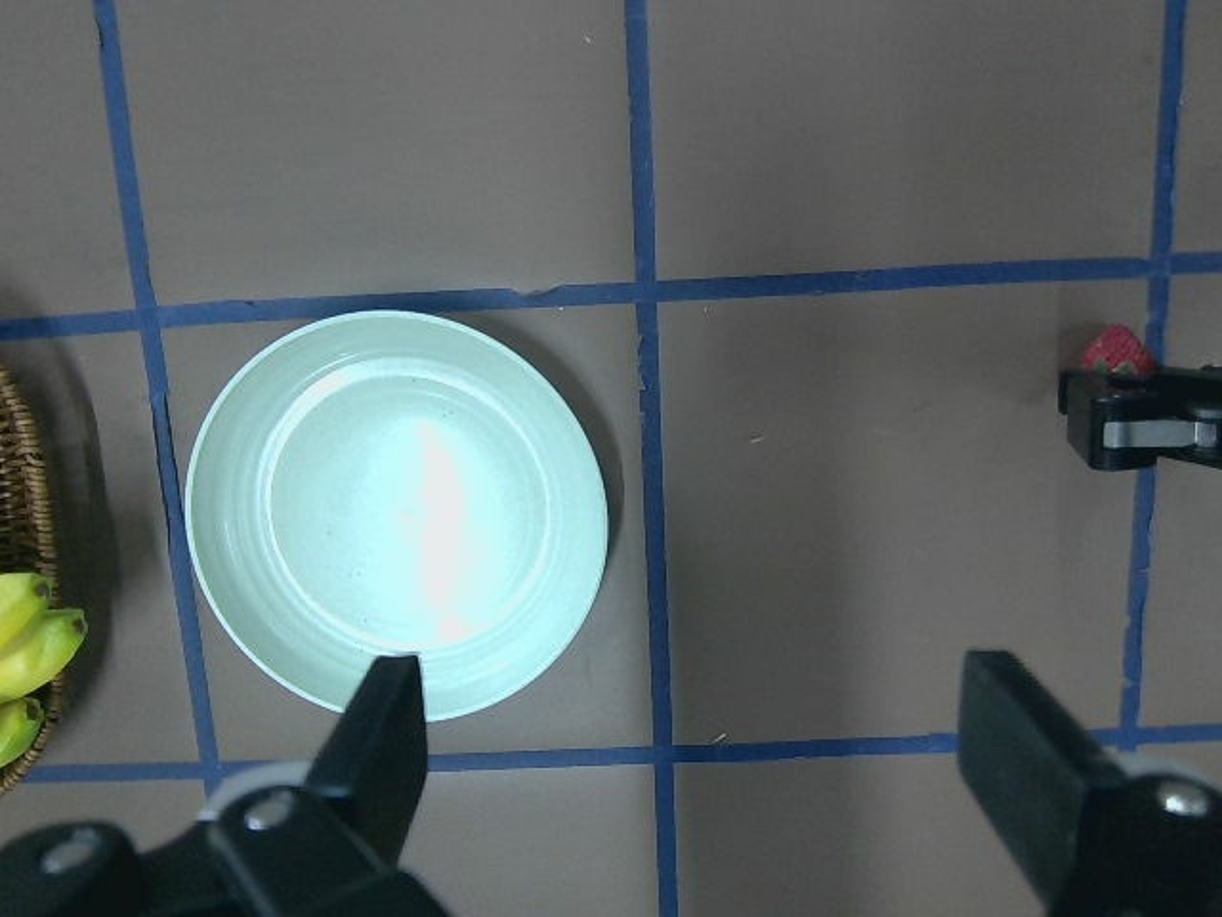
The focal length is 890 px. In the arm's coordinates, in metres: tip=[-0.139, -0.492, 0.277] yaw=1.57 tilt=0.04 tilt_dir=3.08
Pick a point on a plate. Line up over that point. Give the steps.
Plate: pixel (396, 495)
Where the gripper would land: (661, 441)
Gap right in the image ≈ -0.130 m
Gap up in the image ≈ -0.024 m
Image right, in the arm's axes = (cos(yaw), sin(yaw)) = (cos(1.57), sin(1.57)) = (0.001, 1.000)
Image up, in the arm's axes = (-sin(yaw), cos(yaw)) = (-1.000, 0.001)
Move = gap right × image right + gap up × image up = -0.130 × (0.001, 1.000) + (-0.024) × (-1.000, 0.001) = (0.024, -0.130) m
Target = tip + move = (-0.139, -0.492) + (0.024, -0.130) = (-0.115, -0.622) m
Distance to move = √(0.024² + (-0.130)²) = 0.132 m
Already lined up (within 0.02 m)? 0.132 ≥ 0.02, so no
